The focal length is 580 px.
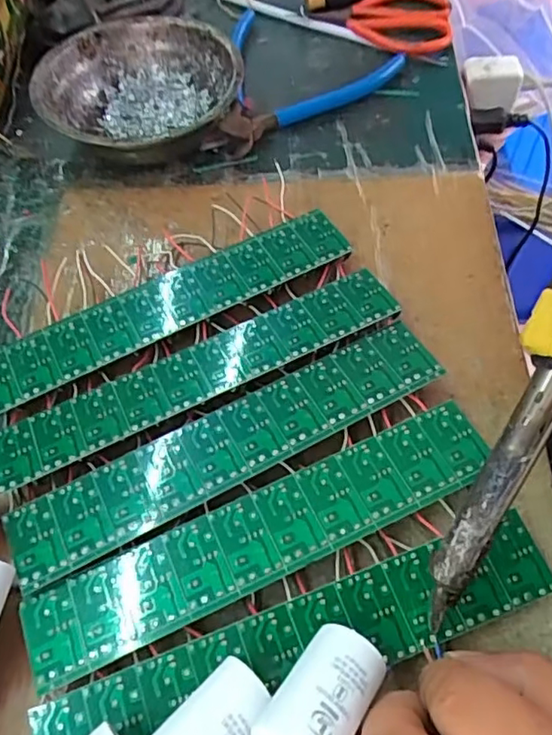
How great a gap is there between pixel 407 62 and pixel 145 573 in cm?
37.6

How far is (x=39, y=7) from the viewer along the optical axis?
465 mm

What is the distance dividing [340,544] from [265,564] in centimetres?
3.2

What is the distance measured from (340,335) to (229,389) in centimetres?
6.0

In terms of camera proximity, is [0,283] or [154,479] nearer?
[154,479]

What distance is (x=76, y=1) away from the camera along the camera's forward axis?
1.467 feet

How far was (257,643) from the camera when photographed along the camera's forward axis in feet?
0.716

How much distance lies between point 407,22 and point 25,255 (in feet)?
1.048

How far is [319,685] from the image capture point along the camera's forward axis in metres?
0.178

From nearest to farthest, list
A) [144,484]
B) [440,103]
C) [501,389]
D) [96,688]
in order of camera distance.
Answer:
[96,688], [144,484], [501,389], [440,103]

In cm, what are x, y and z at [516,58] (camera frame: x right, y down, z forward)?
(20.5, -26.3, 50.6)

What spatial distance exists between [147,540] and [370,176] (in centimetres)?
25.5

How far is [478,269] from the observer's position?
325 millimetres

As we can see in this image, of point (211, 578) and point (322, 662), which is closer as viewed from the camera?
point (322, 662)

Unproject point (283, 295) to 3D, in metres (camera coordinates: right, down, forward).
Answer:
(0.004, -0.039, 0.315)

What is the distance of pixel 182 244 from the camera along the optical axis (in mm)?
337

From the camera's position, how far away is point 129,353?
289 millimetres

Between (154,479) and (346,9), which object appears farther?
(346,9)

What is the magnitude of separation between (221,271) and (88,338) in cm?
7.6

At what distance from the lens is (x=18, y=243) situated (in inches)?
14.07

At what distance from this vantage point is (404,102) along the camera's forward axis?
0.405 m

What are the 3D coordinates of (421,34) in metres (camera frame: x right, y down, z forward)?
(0.105, -0.239, 0.430)

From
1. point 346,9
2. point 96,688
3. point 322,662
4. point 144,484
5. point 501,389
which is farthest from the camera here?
point 346,9
